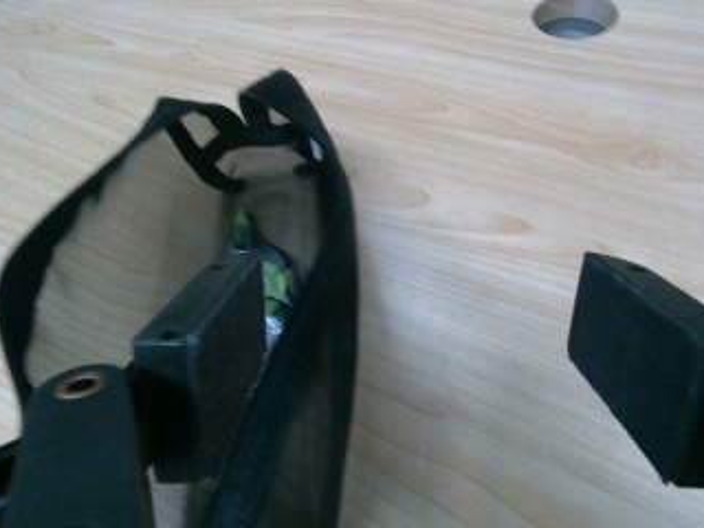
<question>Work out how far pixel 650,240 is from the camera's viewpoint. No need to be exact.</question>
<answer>20 cm, roughly.</answer>
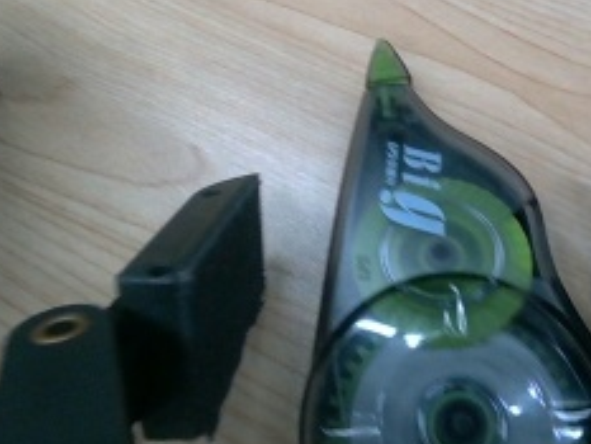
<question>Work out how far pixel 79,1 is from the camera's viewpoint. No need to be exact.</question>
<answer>15 cm, roughly.</answer>
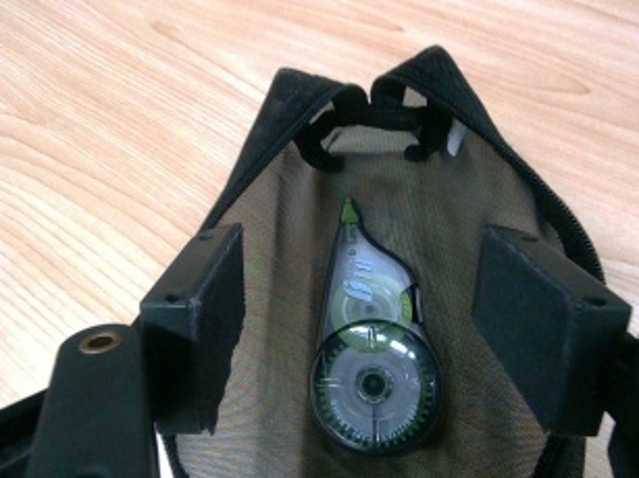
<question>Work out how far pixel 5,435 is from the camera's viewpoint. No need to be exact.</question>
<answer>6 cm, roughly.</answer>
